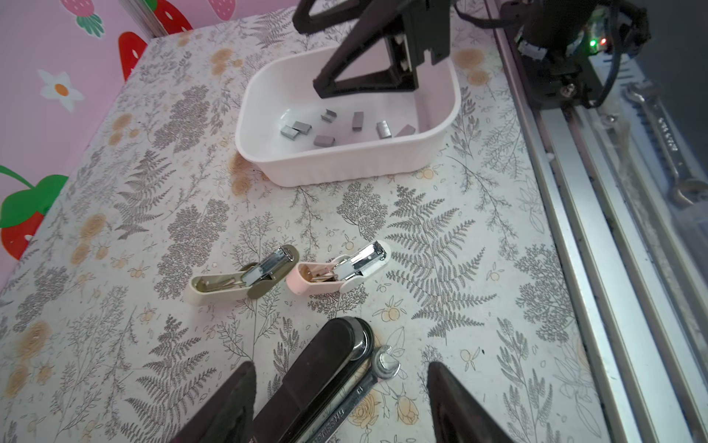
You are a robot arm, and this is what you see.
how much left or right till im lined up with the small wrench at (384, 366)
Measure in inches.
Right 1.5 inches.
With 2 inches more along my pointing direction, would I still be short of the small wrench at (384, 366)? Write 1 for yes and 0 for no.
1
